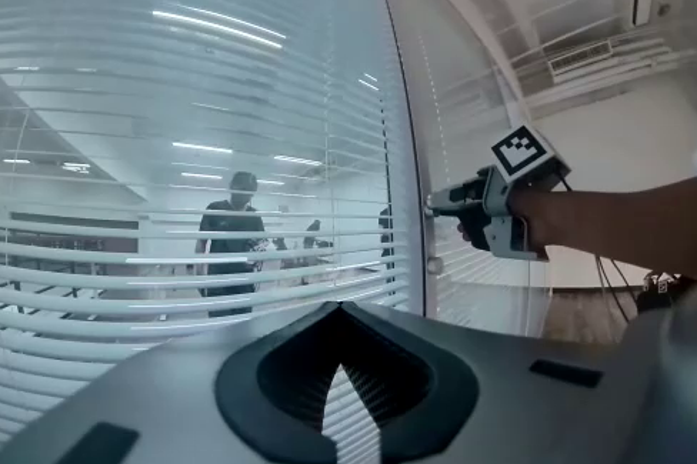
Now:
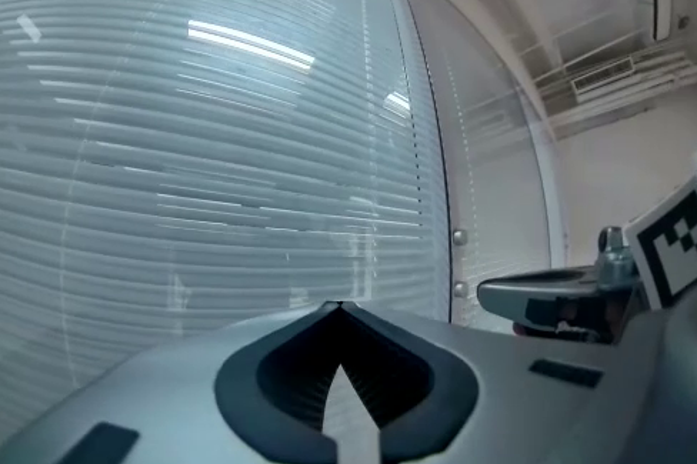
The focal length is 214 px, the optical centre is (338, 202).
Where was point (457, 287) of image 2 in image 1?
[431, 264]
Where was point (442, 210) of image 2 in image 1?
[415, 188]
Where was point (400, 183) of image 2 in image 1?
[368, 158]
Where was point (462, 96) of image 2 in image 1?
[435, 76]
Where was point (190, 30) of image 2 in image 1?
[149, 9]
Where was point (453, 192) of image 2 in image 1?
[427, 169]
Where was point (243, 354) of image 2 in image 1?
on the gripper
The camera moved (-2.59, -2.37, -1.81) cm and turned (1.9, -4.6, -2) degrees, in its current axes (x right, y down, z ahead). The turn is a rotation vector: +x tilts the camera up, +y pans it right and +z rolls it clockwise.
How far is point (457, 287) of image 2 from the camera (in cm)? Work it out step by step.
Match in image 1: (431, 264)
Lens distortion: too large to triangulate
Depth ≈ 37.1 cm
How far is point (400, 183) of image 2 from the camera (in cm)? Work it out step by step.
Match in image 1: (368, 158)
Lens distortion: small
Without the rotation = (368, 158) rotated by (-1.9, 4.6, 2) degrees = (387, 166)
Shift in y = 166 − 183 = -17 px
Pixels from centre = 166 − 202 = -36 px
Depth = (focal length × move down − pixels from centre × move ahead) ÷ shift = (214 × (-2.37) − (-36) × (-1.81)) ÷ (-17) = (-507.18 − 65.16) ÷ (-17) = -572.34 ÷ (-17) = 33.7 cm
